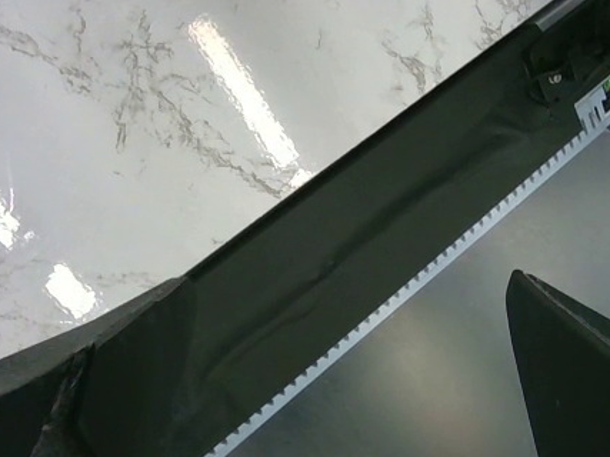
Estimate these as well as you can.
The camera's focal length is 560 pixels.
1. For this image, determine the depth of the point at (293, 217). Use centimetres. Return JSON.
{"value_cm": 40.8}
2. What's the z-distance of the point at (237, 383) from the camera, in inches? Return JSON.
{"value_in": 16.5}
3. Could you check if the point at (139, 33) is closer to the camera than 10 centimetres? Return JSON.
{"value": false}
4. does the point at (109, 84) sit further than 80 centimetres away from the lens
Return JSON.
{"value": false}
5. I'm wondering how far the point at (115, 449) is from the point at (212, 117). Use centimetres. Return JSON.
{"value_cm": 29.3}
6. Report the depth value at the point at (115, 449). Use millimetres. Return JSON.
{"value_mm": 104}
